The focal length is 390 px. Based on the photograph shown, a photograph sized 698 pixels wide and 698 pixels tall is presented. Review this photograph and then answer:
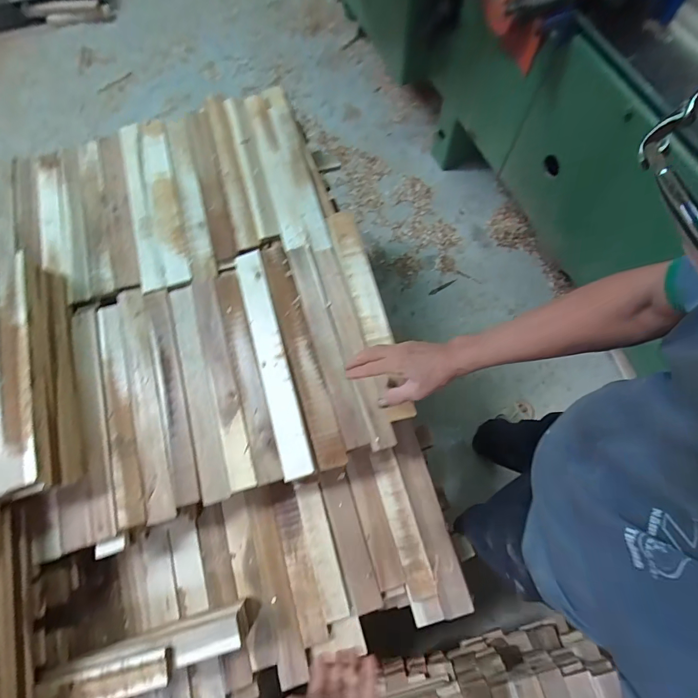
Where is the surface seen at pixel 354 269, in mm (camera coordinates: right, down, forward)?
(12, -165, 816)

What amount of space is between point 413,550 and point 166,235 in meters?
0.805

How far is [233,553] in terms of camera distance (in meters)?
0.735

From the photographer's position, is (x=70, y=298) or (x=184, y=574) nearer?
(x=184, y=574)

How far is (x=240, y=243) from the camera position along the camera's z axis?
2.755 feet

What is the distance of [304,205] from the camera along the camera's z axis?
0.856 meters

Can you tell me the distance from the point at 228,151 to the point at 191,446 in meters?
0.655

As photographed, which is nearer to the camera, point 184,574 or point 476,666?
point 184,574

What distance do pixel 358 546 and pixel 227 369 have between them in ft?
1.361

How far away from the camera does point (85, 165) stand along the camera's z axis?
36.15 inches

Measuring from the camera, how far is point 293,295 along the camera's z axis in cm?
78.6

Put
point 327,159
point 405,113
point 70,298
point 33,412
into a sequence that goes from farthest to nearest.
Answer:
1. point 405,113
2. point 327,159
3. point 70,298
4. point 33,412

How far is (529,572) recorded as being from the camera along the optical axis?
0.558 metres

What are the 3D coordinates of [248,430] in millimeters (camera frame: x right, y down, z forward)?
(-181, 146, 709)

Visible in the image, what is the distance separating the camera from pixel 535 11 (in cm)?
100.9

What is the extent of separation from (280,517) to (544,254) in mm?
1549

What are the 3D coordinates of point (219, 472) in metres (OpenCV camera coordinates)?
(-0.227, 0.216, 0.688)

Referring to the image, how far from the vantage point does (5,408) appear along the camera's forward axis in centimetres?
63.8

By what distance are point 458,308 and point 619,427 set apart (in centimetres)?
129.0

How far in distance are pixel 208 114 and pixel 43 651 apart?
3.631 feet

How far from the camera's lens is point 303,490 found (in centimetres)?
74.2

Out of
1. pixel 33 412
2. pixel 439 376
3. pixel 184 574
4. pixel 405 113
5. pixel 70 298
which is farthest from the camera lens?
pixel 405 113
